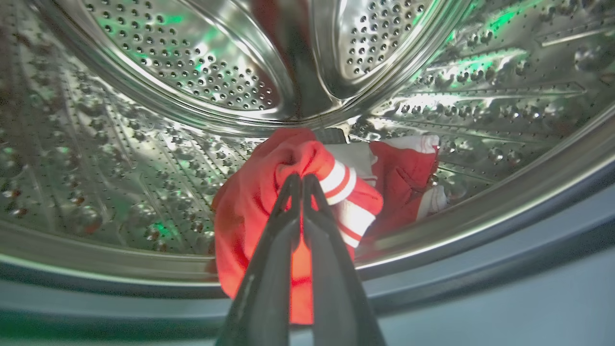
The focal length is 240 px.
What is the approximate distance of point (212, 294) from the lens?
168 mm

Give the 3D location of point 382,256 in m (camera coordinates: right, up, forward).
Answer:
(0.057, -0.066, 0.174)

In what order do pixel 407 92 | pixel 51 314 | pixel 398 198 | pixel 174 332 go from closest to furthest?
pixel 51 314, pixel 174 332, pixel 398 198, pixel 407 92

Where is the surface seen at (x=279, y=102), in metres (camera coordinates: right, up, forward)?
(-0.047, 0.116, 0.425)

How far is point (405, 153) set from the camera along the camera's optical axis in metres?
0.290

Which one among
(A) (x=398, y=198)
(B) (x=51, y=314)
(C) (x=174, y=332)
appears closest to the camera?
(B) (x=51, y=314)

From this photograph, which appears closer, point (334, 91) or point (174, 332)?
point (174, 332)

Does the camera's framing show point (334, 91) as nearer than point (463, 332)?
No

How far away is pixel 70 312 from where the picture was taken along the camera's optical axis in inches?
4.60

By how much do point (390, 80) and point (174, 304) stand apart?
0.417 meters

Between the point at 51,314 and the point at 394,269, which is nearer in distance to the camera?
the point at 51,314

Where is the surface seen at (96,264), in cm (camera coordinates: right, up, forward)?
(-12.6, -5.9, 13.8)

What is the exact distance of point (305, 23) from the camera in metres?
0.339

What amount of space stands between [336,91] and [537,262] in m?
0.367

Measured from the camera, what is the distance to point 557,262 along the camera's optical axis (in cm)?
10.7

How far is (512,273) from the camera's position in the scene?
120mm

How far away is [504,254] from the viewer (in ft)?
0.410

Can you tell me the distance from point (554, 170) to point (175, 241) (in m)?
0.258

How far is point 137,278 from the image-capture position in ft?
0.485

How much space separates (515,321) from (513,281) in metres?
0.019

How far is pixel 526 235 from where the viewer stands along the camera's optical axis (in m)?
0.121

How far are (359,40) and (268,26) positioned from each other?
14.0 centimetres
